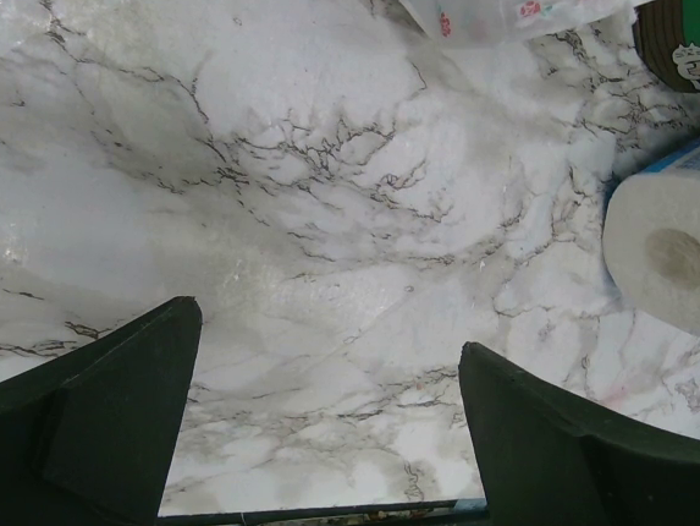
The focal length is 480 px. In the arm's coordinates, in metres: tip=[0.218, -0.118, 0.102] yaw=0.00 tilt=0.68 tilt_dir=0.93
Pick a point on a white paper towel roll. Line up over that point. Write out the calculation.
White paper towel roll: at (668, 214)
Going straight down, the gripper lands at: (244, 274)
Gap right in the image ≈ 0.236 m
Gap up in the image ≈ 0.017 m
Image right, in the arm's axes = (cos(yaw), sin(yaw)) = (cos(0.00), sin(0.00)) = (1.000, 0.000)
Image up, in the arm's axes = (-sin(yaw), cos(yaw)) = (0.000, 1.000)
Move = gap right × image right + gap up × image up = 0.236 × (1.000, 0.000) + 0.017 × (0.000, 1.000) = (0.236, 0.017) m
Goal = tip + move = (0.218, -0.118) + (0.236, 0.017) = (0.454, -0.101) m
Distance to move = √(0.236² + 0.017²) = 0.237 m
Lined up to begin with (within 0.02 m)? 0.237 ≥ 0.02, so no
